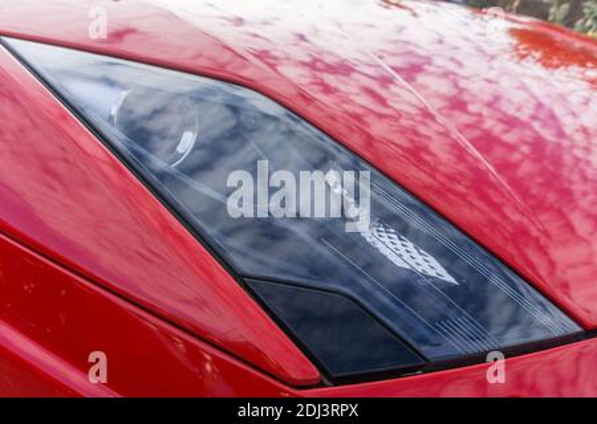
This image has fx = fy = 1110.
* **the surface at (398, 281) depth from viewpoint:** 40.8 inches
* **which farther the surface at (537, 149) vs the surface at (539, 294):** the surface at (537, 149)
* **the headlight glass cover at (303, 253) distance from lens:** 40.7 inches
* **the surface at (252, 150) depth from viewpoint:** 43.5 inches
